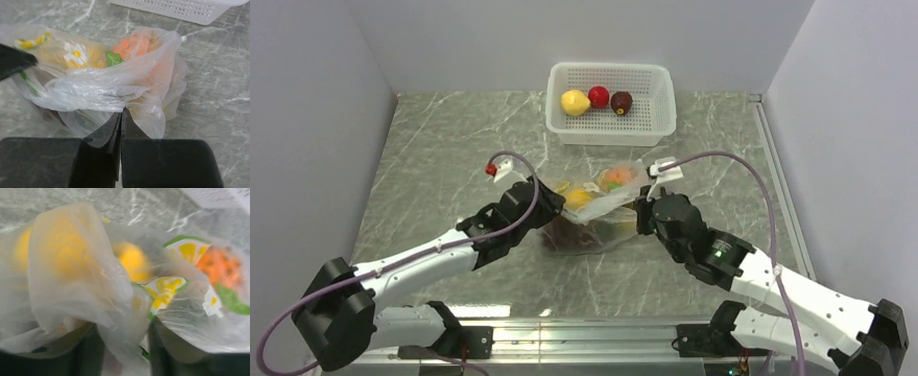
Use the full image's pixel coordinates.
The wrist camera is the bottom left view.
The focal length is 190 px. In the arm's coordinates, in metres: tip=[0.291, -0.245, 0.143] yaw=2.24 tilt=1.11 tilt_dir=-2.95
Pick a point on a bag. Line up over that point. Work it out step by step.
Bag: at (75, 271)
Spot straight below the gripper: (126, 314)
Error right in the picture: about -0.030 m
Error up in the picture: about 0.033 m
Picture right, in the arm's axes = (cos(yaw), sin(yaw)) = (cos(2.24), sin(2.24)) = (-0.620, 0.784)
Picture up, in the arm's axes = (-sin(yaw), cos(yaw)) = (-0.784, -0.620)
Move = error right * picture right + error up * picture up = -0.030 * (-0.620, 0.784) + 0.033 * (-0.784, -0.620) = (-0.007, -0.044) m
Target = tip + move = (0.291, -0.245) + (-0.007, -0.044) = (0.284, -0.289) m
Length of the move = sqrt((-0.007)^2 + (-0.044)^2) = 0.045 m
Lined up already (within 0.02 m)? 0.045 >= 0.02, so no
